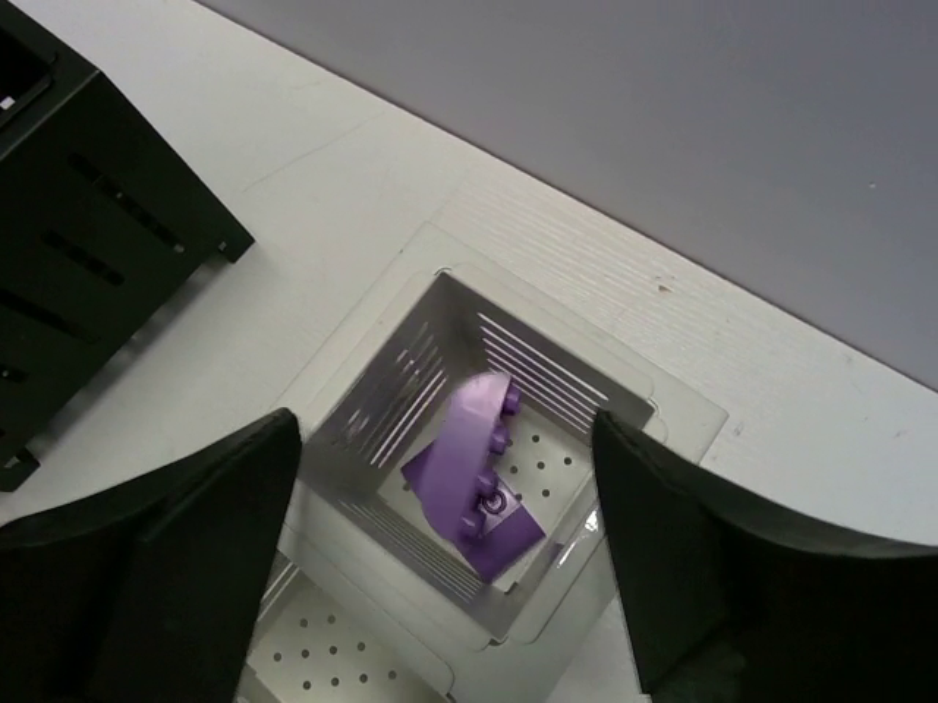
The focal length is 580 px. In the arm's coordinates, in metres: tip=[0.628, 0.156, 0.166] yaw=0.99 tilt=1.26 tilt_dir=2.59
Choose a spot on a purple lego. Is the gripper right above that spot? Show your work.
Purple lego: at (460, 453)
Where the gripper would land: (467, 469)
Offset right in the image ≈ -0.002 m
Offset up in the image ≈ 0.006 m
Image right, in the arm's axes = (cos(yaw), sin(yaw)) = (cos(0.99), sin(0.99)) = (0.549, 0.836)
Image up, in the arm's axes = (-sin(yaw), cos(yaw)) = (-0.836, 0.549)
Move = offset right · image right + offset up · image up = -0.002 · (0.549, 0.836) + 0.006 · (-0.836, 0.549) = (-0.006, 0.002) m
New position = tip + move = (0.628, 0.156) + (-0.006, 0.002) = (0.622, 0.158) m
Distance to move = √((-0.006)² + 0.002²) = 0.006 m
Lined up (within 0.02 m)? 0.006 < 0.02, so yes
